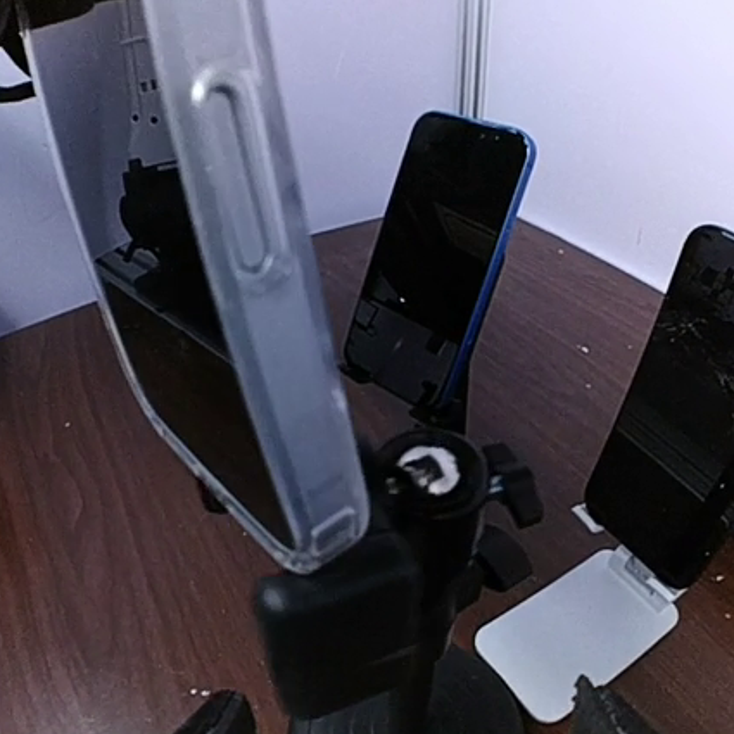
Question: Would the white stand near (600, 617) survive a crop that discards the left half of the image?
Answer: Yes.

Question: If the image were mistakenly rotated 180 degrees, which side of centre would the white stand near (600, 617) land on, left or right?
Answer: Left.

